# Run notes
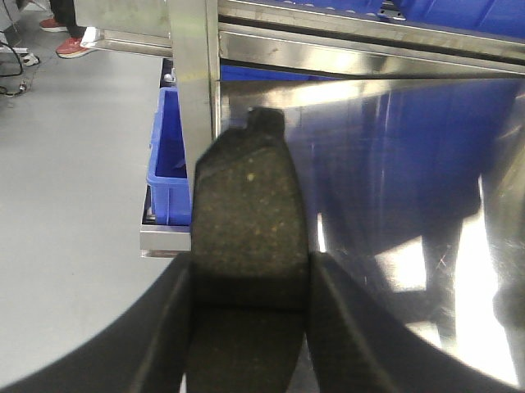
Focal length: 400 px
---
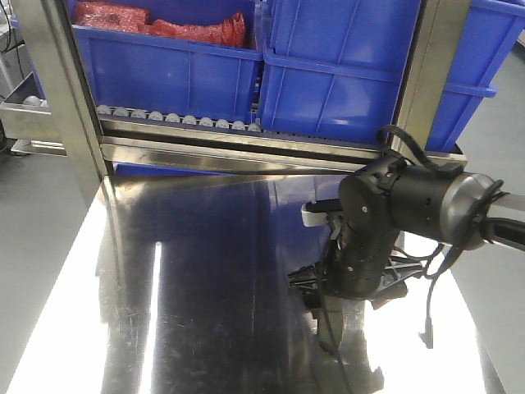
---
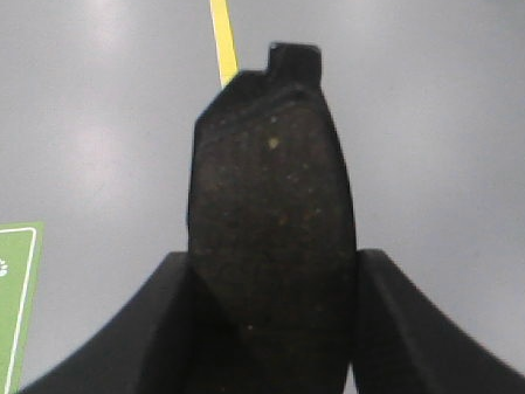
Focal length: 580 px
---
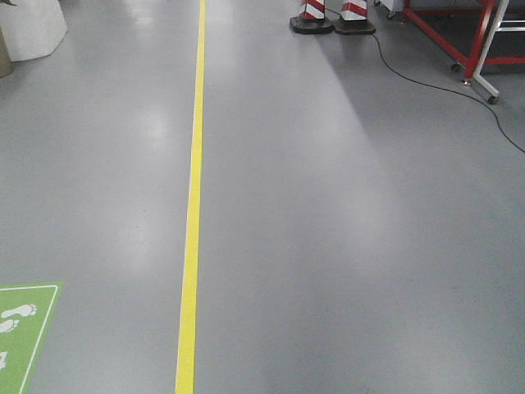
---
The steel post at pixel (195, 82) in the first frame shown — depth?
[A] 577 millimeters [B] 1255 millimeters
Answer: A
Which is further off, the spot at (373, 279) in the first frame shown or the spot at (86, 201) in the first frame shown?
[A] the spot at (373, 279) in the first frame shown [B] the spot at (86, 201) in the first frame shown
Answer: B
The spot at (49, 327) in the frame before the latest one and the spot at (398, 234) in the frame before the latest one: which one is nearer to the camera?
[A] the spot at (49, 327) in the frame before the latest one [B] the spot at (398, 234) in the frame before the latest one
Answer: A
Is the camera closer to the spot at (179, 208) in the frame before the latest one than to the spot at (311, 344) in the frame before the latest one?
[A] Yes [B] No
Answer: B
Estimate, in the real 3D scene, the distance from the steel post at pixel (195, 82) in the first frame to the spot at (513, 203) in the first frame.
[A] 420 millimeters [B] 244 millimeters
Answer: A
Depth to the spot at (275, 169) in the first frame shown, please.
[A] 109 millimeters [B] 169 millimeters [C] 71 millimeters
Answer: A
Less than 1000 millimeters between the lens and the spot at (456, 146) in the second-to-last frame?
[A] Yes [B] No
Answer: B
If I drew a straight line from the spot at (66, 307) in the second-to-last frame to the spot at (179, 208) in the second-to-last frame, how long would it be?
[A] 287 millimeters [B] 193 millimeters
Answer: A
